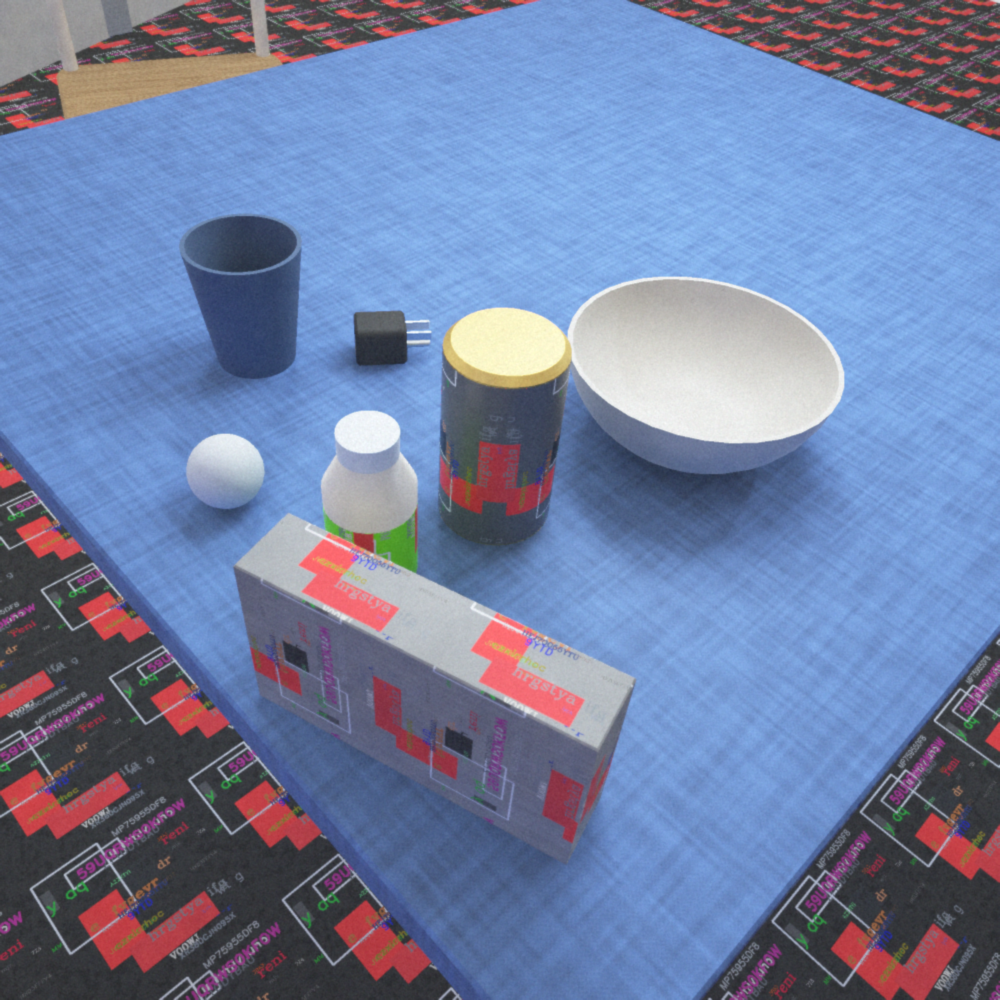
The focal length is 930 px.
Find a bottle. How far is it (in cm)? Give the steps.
Position in the image: (372, 489)
Edges: (322, 492), (417, 492)
Size in the image = 417 - 322 = 95 px
Real size ≈ 4.5 cm
Distance from the camera = focal length × real size / size in the image = 930 × 4.5 / 95 = 44.1 cm
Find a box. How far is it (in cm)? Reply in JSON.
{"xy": [432, 683], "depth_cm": 36.3}
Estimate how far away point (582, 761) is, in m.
0.344
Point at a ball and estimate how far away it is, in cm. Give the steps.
Position in the image: (225, 471)
Edges: (186, 471), (263, 471)
Size in the image = 263 - 186 = 77 px
Real size ≈ 4.1 cm
Distance from the camera = focal length × real size / size in the image = 930 × 4.1 / 77 = 49.5 cm
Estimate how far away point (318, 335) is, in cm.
66.5
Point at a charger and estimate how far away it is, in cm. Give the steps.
Position in the image: (386, 337)
Edges: (355, 339), (430, 335)
Size in the image = √((430 - 355)² + (339 - 335)²) = 75 px
Real size ≈ 5.2 cm
Distance from the camera = focal length × real size / size in the image = 930 × 5.2 / 75 = 64.5 cm
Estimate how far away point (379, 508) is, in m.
0.437
